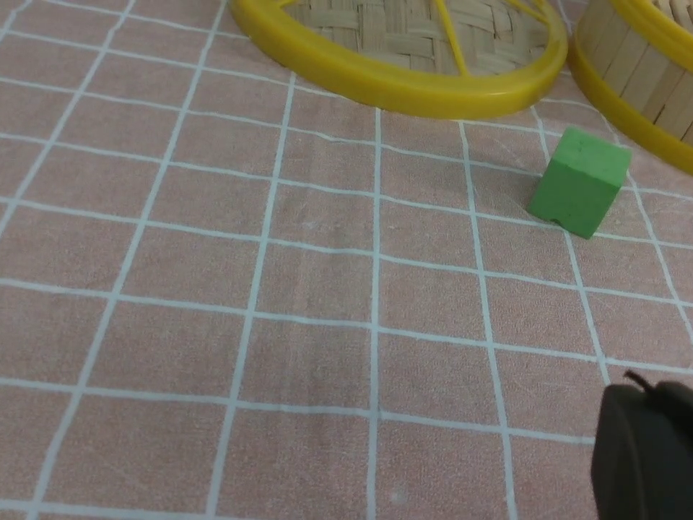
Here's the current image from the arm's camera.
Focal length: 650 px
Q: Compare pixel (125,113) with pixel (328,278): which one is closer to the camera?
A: pixel (328,278)
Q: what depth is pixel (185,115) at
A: roughly 12.8 in
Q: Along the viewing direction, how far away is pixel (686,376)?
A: roughly 10.5 in
